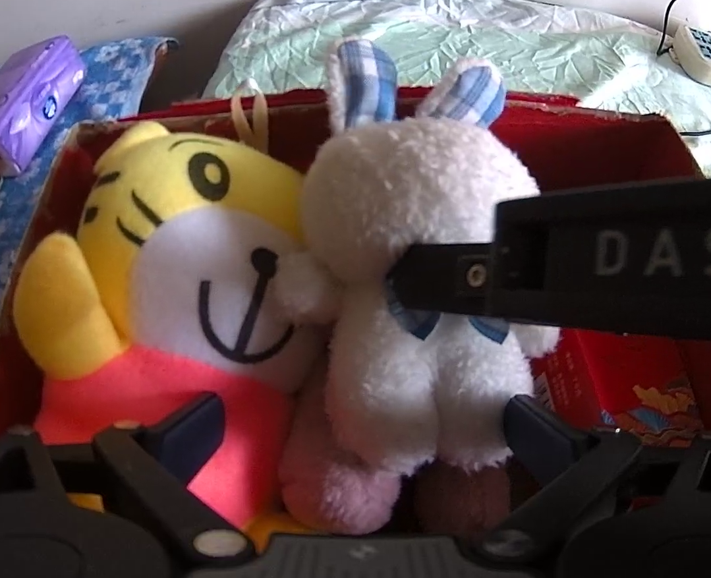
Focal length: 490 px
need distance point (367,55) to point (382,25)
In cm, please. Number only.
33.2
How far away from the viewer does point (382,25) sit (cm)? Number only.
46.0
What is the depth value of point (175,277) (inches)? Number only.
5.5
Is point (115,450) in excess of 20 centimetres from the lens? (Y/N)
N.
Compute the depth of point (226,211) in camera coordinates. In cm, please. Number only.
15.1
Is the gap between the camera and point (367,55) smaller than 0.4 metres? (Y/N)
Y.
